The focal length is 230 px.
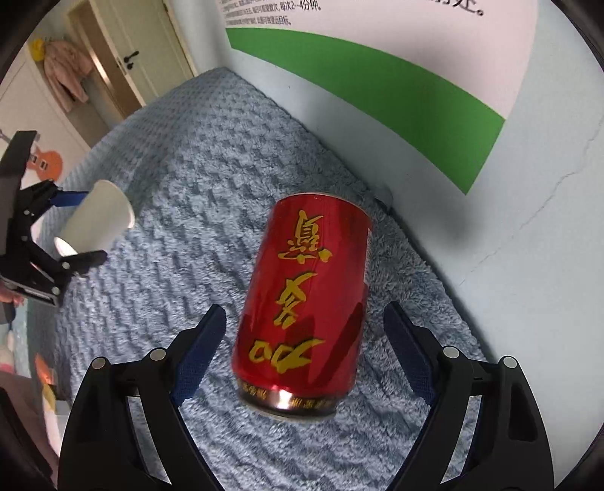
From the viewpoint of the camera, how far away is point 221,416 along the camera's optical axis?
0.376 ft

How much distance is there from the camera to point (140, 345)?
0.468 ft

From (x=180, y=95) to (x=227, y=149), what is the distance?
1.075ft

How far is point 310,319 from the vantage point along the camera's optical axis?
0.083 m

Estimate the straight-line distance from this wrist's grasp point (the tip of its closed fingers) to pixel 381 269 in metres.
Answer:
0.056

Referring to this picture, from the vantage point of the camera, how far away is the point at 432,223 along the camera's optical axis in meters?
0.144

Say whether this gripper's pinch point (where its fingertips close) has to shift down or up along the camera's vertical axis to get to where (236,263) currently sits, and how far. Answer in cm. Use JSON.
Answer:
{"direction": "up", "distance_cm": 2.5}

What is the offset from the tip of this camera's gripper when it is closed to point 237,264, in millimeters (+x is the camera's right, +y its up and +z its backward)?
(-50, 24, -34)

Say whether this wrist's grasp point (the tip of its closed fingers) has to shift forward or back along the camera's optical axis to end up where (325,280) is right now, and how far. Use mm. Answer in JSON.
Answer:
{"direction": "back", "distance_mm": 40}

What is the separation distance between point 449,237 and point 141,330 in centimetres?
24.5

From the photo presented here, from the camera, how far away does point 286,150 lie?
0.211 meters

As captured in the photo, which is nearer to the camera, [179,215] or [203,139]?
[179,215]

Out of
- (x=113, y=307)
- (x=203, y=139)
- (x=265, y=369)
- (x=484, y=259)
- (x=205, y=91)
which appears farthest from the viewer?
(x=205, y=91)

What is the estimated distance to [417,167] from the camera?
0.442ft

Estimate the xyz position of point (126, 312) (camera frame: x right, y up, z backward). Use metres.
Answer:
(-0.162, -0.060, -0.158)

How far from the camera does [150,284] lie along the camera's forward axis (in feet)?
0.548

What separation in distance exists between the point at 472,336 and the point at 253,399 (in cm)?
13.6

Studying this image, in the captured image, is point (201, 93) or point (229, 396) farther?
point (201, 93)

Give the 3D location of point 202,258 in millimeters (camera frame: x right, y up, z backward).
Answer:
(-81, -9, -170)

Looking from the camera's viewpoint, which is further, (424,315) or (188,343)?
(424,315)

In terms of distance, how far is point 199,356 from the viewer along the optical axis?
0.080m

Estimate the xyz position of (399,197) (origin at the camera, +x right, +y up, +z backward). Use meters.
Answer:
(0.072, 0.037, -0.164)

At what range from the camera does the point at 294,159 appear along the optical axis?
0.667 feet

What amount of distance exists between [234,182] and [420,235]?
16.5cm

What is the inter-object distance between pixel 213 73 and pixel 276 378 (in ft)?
1.982

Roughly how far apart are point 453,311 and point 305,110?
24.1 cm

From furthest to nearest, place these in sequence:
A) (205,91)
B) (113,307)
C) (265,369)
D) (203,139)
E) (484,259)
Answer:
1. (205,91)
2. (203,139)
3. (113,307)
4. (484,259)
5. (265,369)
